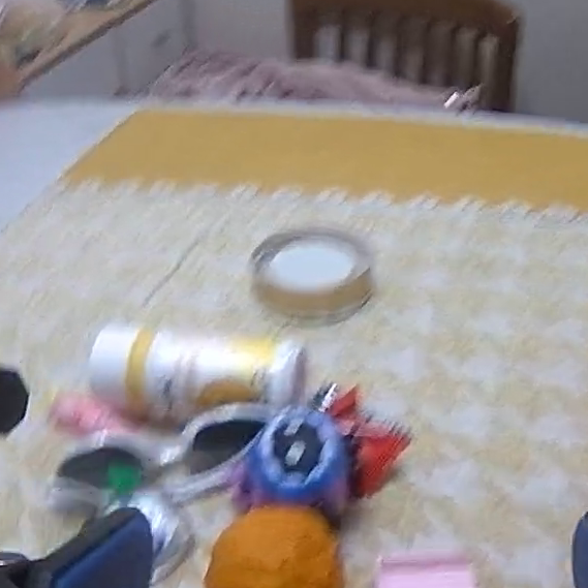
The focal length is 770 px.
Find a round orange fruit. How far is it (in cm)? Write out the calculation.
Pixel: (277, 575)
Edge pixels: (206, 578), (342, 578)
Size in the image = 342 - 206 = 136 px
Actual size ≈ 5.0 cm
Depth = focal length × actual size / size in the image = 770 × 5.0 / 136 = 28.3 cm
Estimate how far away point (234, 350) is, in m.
0.37
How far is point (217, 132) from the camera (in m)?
0.70
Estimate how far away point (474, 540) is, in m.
0.33
